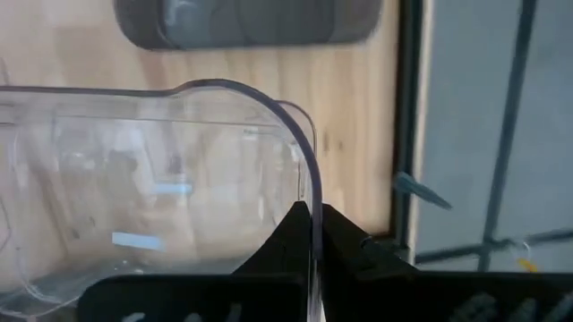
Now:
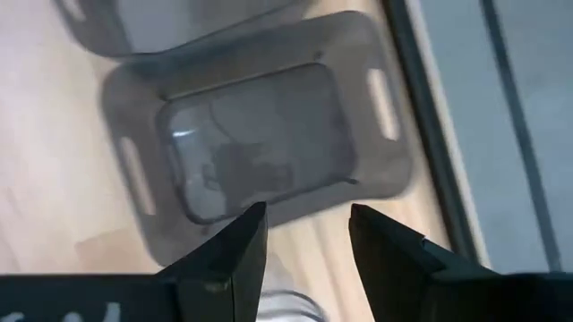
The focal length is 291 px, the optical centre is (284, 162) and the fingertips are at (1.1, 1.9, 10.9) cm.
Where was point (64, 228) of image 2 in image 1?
[43, 10]
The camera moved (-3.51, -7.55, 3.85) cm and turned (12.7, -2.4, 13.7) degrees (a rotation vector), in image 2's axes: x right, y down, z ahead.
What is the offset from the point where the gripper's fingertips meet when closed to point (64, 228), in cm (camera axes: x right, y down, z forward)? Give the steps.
Same point in image 1: (43, 10)
Lens distortion: small
Corrected for the turn = (43, 10) rotated by (-12.7, 2.4, -13.7) degrees = (58, 140)
Disparity in y = 140 − 228 = -88 px
Pixels from centre = 140 − 162 = -22 px
Depth = (focal length × move down − pixels from centre × move ahead) ÷ disparity = (291 × (-7.55) − (-22) × 3.85) ÷ (-88) = (-2197.05 − (-84.7)) ÷ (-88) = -2112.35 ÷ (-88) = 24.0 cm
Right of the camera ≈ -18.3 cm
Down from the camera ≈ 5.5 cm
Offset = (right, down, depth) − fingertips = (-18.3, 5.5, 24.0) − (1.1, 1.9, 10.9) = (-19.4, 3.6, 13.1) cm
Is that point where the fingertips would close? no
